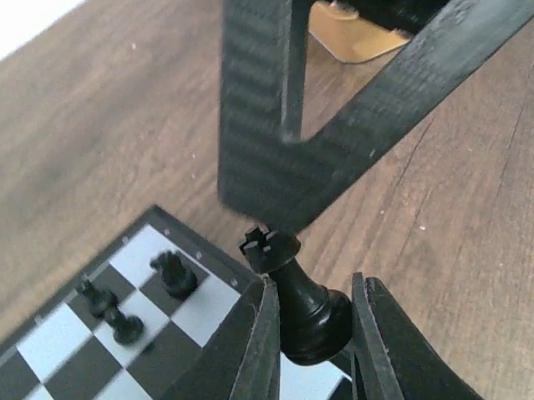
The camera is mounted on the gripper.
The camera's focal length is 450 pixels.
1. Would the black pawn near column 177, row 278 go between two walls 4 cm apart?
yep
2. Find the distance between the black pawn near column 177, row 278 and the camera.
Approximately 25.0 cm.
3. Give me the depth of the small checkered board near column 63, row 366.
The depth is 23.6 cm.
